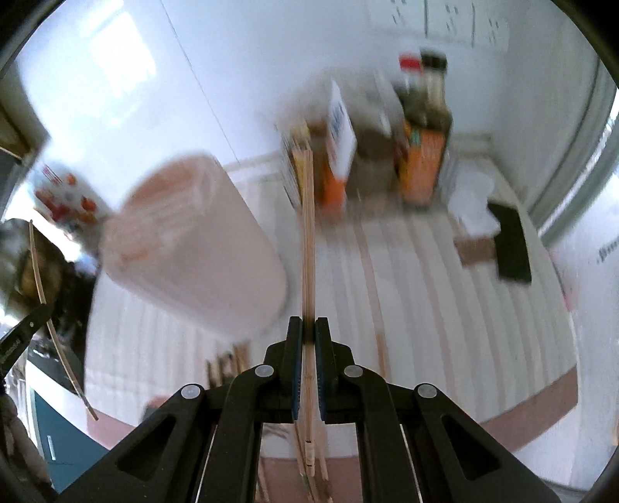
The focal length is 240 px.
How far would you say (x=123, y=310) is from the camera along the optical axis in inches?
14.22

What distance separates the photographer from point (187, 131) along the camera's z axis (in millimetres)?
326

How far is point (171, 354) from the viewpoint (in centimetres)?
30.7

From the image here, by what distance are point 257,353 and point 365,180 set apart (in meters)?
0.26

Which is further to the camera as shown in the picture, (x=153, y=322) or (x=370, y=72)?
(x=153, y=322)

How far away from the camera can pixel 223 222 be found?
0.566 ft

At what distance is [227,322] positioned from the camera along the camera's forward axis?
24.0 cm

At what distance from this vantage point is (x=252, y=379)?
0.225ft

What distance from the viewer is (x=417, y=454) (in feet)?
0.15

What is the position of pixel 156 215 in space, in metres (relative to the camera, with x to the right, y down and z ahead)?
(-0.122, -0.038, 0.161)

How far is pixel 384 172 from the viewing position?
28.6 cm

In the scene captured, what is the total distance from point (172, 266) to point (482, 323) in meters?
0.35

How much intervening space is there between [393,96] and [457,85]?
19.4cm

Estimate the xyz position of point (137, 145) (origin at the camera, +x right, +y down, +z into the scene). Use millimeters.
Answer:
(-316, -218, 318)

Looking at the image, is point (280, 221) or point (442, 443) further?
point (280, 221)

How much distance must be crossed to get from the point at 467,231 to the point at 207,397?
1.251 feet

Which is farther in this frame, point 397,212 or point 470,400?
point 397,212

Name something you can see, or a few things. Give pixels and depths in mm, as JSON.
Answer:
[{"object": "black phone", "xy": [511, 244], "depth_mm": 281}, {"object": "holder", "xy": [194, 240], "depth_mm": 150}]
